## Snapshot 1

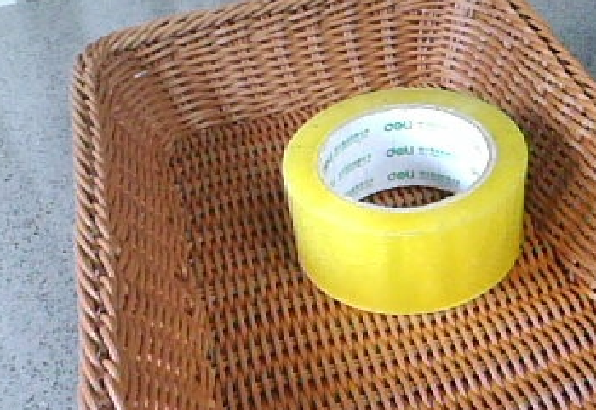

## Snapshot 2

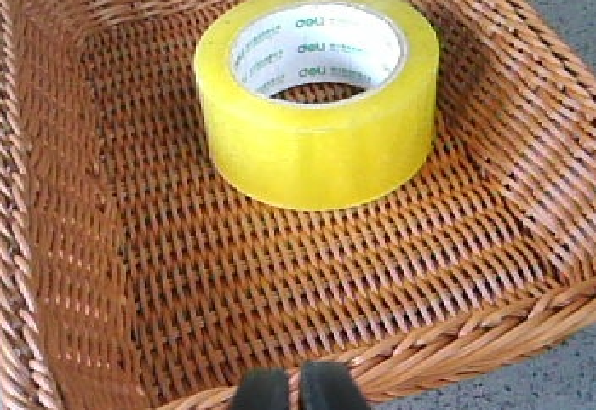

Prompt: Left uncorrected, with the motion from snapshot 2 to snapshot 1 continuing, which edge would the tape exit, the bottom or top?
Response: bottom

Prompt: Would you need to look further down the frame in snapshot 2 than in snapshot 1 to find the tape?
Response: no

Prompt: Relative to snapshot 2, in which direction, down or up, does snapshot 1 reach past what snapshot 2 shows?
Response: up

